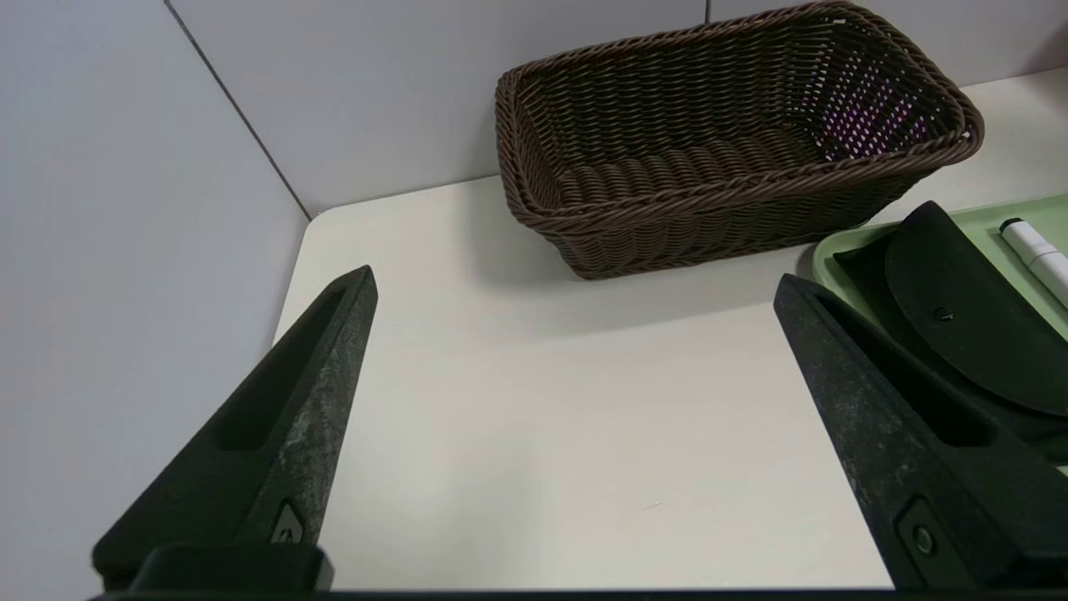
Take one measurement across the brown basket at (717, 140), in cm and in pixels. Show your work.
Actual span ~ 29.5 cm
Opposite edges: (504, 182), (961, 92)
Span in pixels = sqrt((961 - 504)**2 + (182 - 92)**2) = 466 px
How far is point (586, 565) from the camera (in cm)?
30.0
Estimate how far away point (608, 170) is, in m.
0.493
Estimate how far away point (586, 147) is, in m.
0.491
